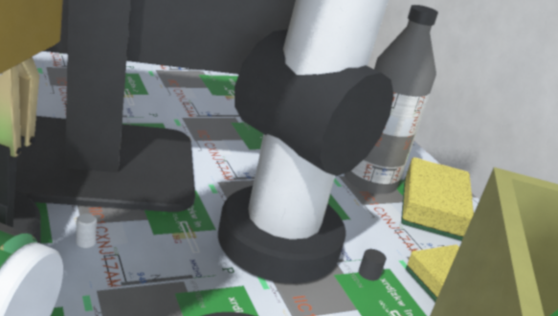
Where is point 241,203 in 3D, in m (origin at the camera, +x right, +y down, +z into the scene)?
(-0.037, 0.045, 0.618)

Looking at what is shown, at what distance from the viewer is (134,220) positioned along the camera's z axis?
61.7 cm

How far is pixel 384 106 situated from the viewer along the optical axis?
1.784 feet

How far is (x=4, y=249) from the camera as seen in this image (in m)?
0.34

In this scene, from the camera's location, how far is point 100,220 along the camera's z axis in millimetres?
606

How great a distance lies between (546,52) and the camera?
3.304 ft

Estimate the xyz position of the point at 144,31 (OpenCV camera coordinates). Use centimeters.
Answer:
(-13.4, -12.6, 62.3)

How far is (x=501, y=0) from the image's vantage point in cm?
109.1

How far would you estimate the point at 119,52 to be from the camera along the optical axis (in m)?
0.60

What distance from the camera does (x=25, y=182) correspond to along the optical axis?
620 mm

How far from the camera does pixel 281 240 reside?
1.891 feet

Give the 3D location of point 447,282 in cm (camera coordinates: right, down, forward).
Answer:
(14.0, 10.4, 52.4)
